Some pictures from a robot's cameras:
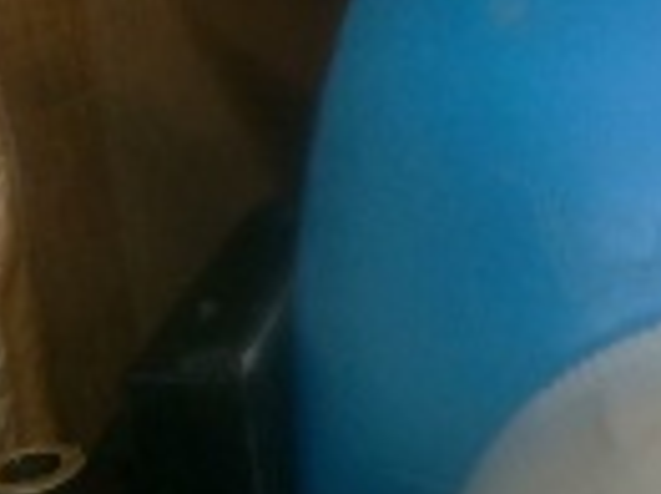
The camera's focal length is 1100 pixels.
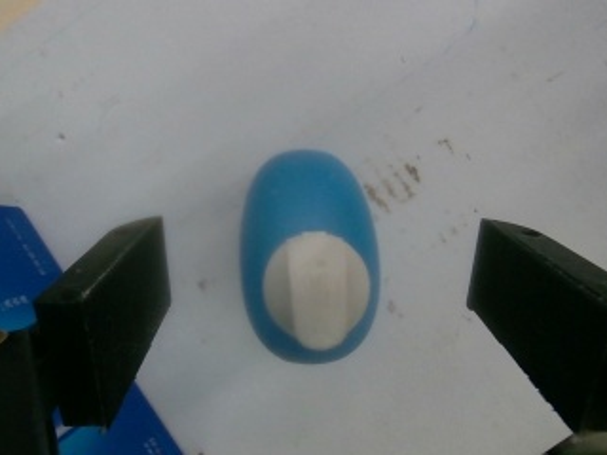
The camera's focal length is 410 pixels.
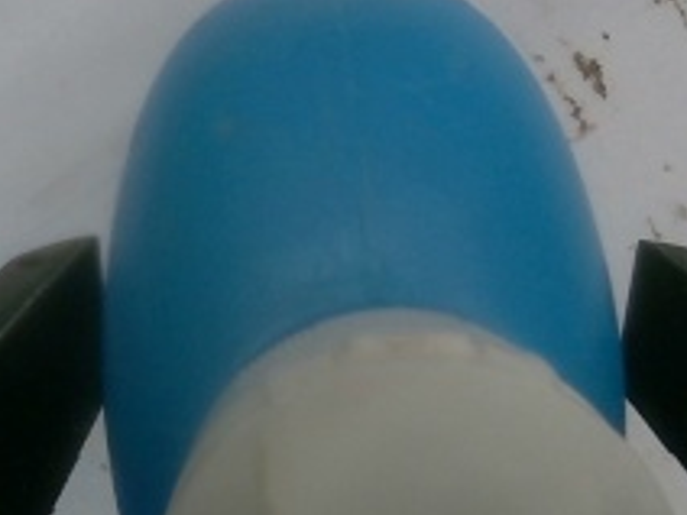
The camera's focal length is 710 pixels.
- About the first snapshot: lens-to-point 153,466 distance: 8.2 centimetres.
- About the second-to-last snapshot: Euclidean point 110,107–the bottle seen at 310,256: 25.5 centimetres.
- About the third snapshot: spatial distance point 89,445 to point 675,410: 18.9 centimetres.
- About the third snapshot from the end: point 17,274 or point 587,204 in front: Point 587,204.
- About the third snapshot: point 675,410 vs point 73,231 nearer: Point 675,410.
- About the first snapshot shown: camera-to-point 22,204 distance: 9.5 centimetres.
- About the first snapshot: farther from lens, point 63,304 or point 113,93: Point 113,93.
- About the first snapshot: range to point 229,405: 8.0 centimetres.
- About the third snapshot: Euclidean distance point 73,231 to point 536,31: 16.0 centimetres.
